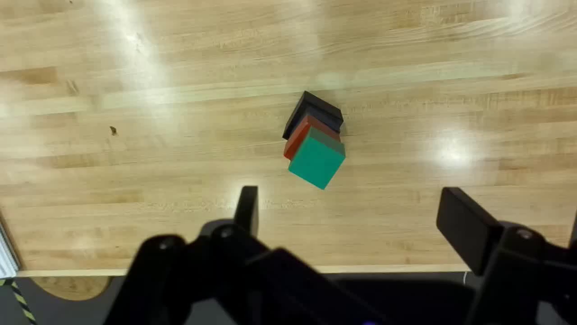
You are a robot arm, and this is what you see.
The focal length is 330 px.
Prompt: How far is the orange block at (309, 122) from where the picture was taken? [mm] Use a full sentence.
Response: The depth of the orange block at (309, 122) is 398 millimetres.

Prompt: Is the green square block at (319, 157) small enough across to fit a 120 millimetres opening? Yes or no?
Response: Yes

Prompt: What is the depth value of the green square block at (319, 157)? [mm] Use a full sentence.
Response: The green square block at (319, 157) sits 380 millimetres from the camera.

